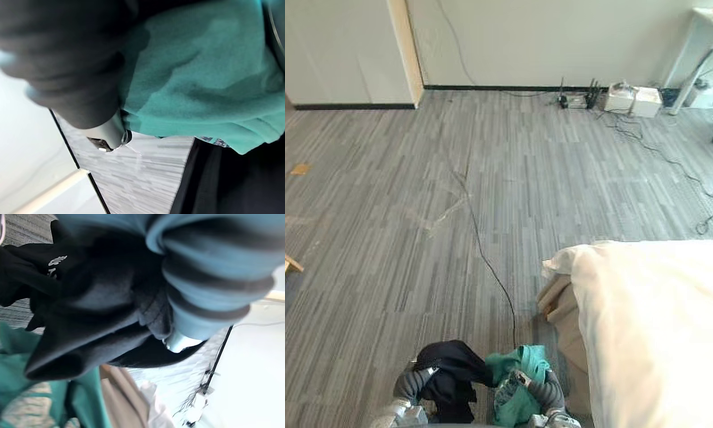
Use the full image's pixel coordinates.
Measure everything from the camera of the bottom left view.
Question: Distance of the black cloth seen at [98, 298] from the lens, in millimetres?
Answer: 80 millimetres

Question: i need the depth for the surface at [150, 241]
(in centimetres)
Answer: 6.2 centimetres

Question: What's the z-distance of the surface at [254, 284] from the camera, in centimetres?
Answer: 6.2 centimetres

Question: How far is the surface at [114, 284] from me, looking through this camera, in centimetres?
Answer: 8.8 centimetres

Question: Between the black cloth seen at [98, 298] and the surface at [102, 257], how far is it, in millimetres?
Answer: 32 millimetres

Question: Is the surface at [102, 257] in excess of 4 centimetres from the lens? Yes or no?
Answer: Yes

